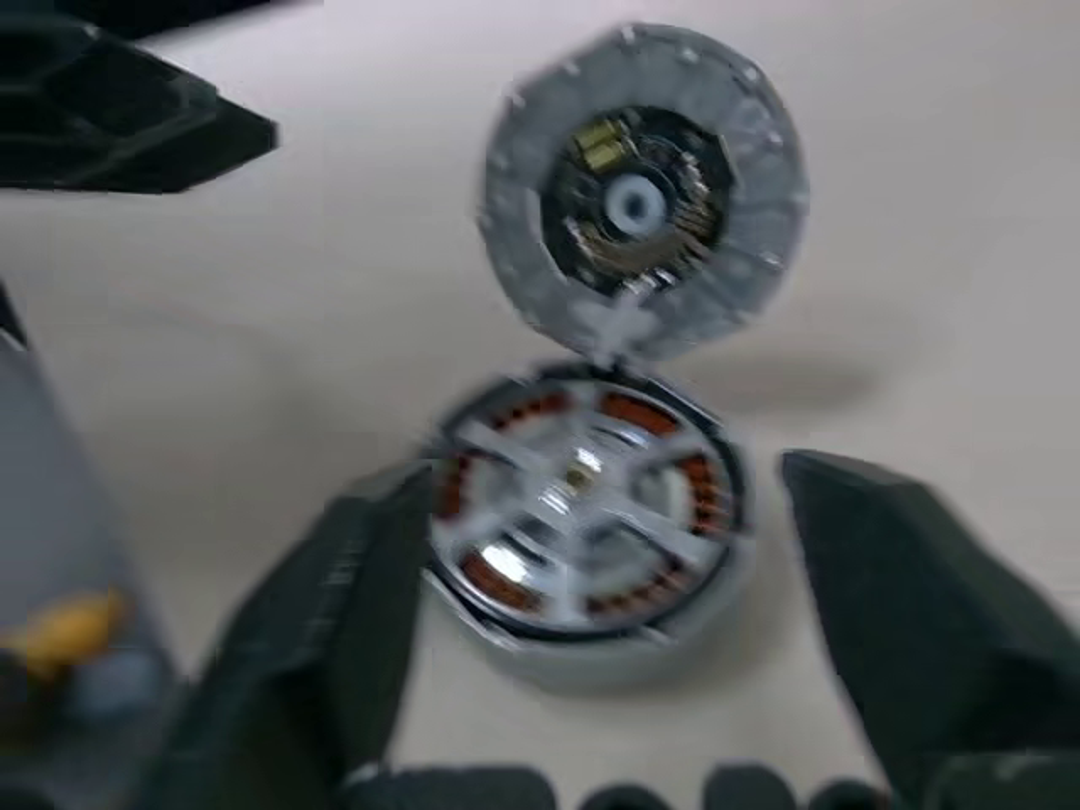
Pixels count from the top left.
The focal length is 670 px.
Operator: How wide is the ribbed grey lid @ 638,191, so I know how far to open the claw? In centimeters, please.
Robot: 9.0 centimeters wide.
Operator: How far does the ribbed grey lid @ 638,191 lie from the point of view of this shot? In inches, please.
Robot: Roughly 7.4 inches.
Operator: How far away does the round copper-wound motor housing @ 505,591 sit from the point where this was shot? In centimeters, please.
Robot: About 17.1 centimeters from the camera.
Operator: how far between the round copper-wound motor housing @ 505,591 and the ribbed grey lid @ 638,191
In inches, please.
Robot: Best guess: 4.5 inches.
